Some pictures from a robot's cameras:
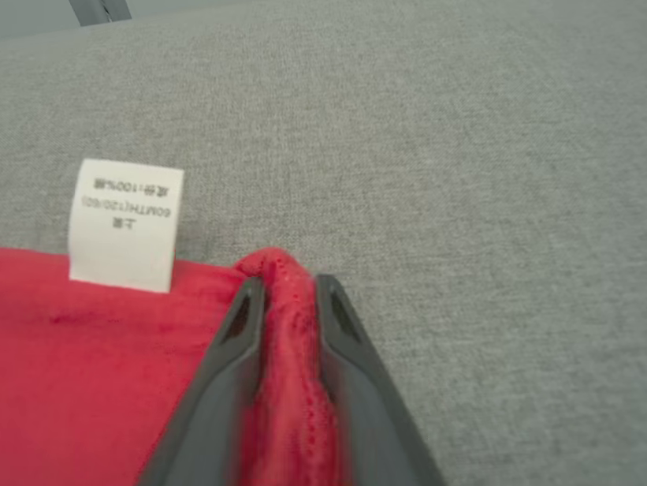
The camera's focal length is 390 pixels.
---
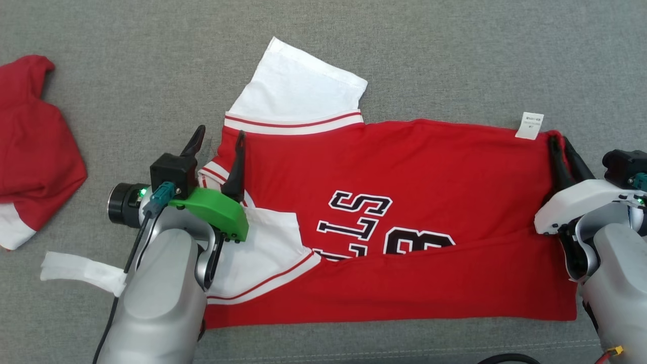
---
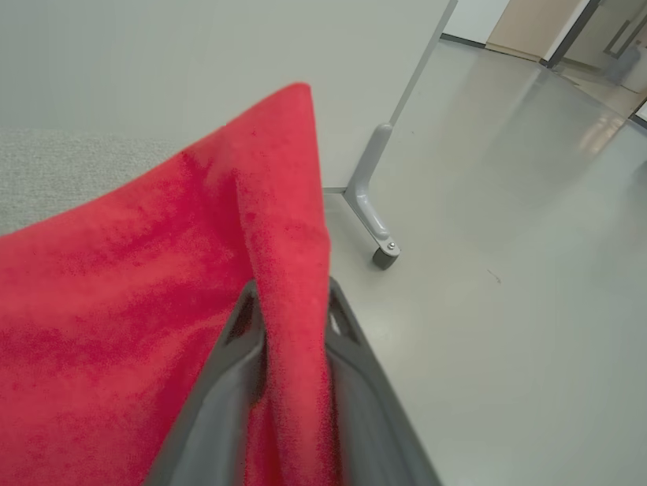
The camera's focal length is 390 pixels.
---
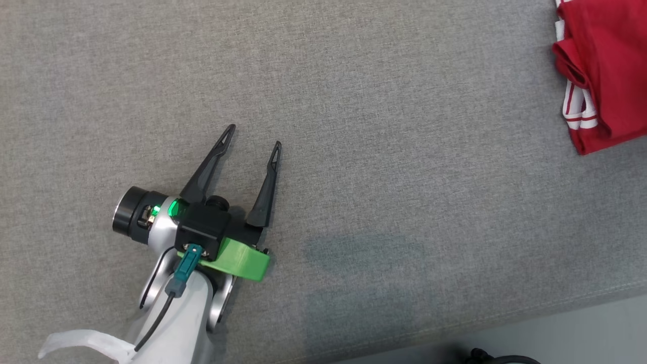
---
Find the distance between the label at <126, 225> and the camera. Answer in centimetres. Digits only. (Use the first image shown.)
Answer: 9.0
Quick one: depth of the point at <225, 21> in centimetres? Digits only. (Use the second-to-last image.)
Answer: 52.8
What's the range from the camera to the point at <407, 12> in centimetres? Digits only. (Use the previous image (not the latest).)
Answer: 65.4
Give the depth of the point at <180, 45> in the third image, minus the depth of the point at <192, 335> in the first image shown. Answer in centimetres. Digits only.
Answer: 43.1
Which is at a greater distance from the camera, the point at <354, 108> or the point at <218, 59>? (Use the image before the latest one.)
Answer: point at <354, 108>
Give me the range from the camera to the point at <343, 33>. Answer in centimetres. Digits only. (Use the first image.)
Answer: 20.0
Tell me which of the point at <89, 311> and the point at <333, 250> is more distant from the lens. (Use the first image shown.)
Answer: point at <333, 250>
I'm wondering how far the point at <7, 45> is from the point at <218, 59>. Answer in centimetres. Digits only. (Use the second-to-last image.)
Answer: 26.3
